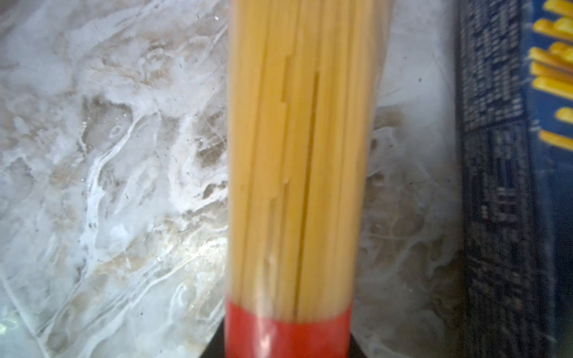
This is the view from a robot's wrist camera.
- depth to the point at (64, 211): 12.2 centimeters
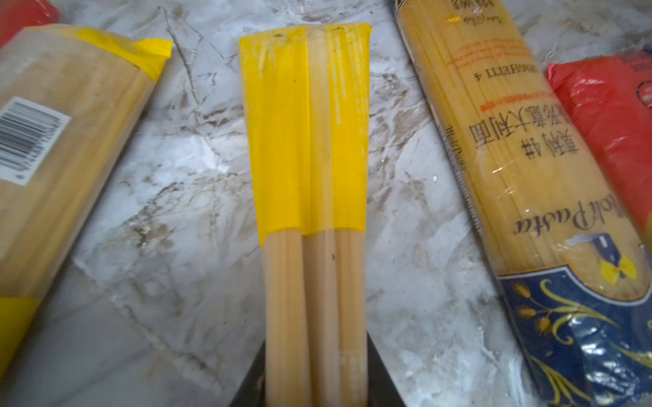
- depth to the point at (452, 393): 12.1 centimeters
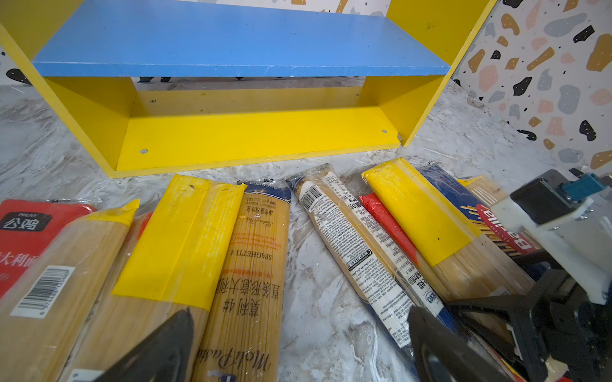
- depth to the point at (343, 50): 30.0 centimeters
